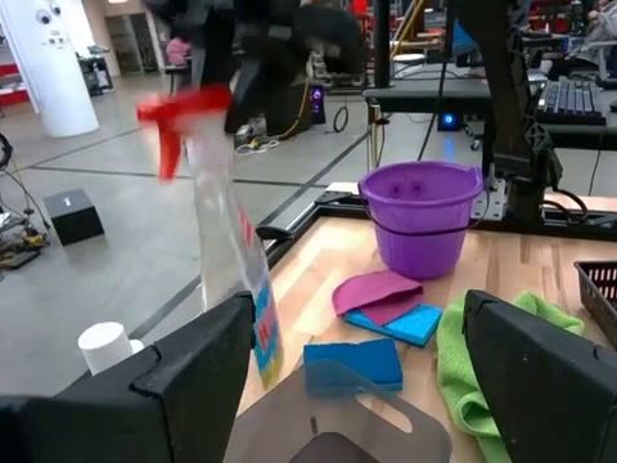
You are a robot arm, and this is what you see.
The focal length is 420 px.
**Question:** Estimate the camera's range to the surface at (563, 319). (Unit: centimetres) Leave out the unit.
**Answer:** 39.0

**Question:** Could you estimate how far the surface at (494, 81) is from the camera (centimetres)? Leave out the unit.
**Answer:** 55.1

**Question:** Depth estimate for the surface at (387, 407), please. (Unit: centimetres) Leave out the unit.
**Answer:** 32.2

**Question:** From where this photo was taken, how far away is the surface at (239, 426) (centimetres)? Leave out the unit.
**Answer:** 31.6

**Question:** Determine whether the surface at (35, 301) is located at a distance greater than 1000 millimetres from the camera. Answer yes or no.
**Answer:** yes

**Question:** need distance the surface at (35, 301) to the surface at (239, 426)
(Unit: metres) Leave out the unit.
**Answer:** 2.445

